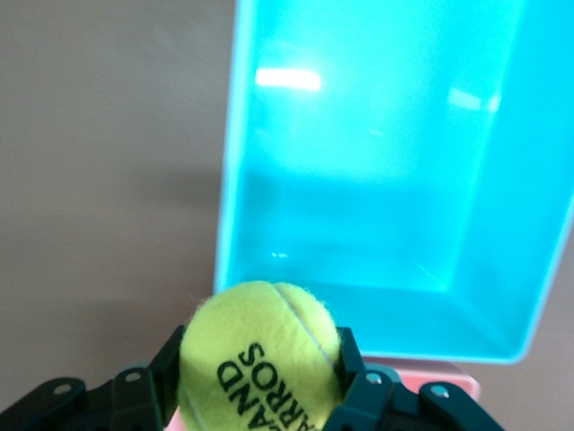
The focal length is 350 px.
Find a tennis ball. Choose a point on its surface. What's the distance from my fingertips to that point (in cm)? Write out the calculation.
Where the fingertips would meet: at (266, 343), depth ≈ 16.4 cm
Tennis ball: at (260, 347), depth ≈ 11.5 cm
Forward = object depth - fingertip depth = 11.5 - 16.4 = -4.9 cm
Right of the fingertips ≈ 0.1 cm
Down from the fingertips ≈ -1.6 cm
Distance = sqrt(forward^2 + right^2 + down^2) = sqrt((-4.9)^2 + 0.1^2 + (-1.6)^2) = 5.2 cm
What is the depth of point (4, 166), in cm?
29.5
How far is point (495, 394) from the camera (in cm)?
40.4
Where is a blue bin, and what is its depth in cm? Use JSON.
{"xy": [399, 165], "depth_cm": 32.6}
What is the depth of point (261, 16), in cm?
28.3
